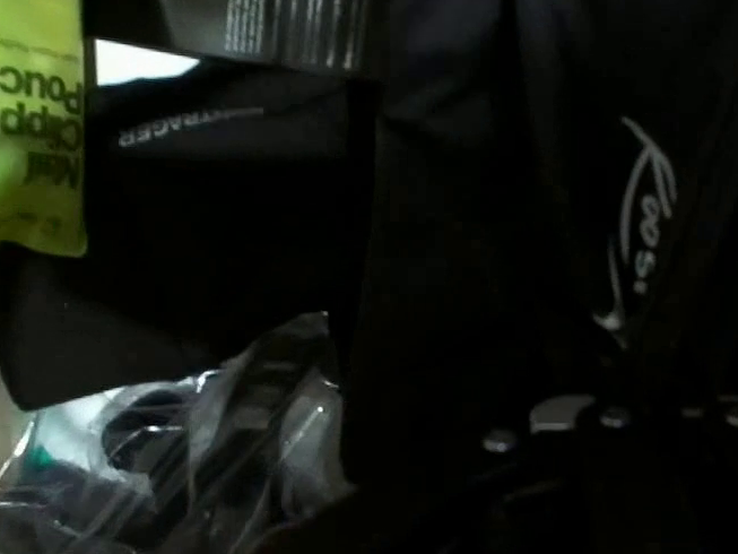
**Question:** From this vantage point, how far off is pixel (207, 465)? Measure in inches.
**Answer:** Roughly 10.9 inches.

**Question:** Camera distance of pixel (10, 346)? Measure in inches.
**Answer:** About 10.1 inches from the camera.

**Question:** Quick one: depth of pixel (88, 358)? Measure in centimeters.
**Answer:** 26.0 centimeters from the camera.

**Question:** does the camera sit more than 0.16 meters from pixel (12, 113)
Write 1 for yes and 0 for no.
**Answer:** 1

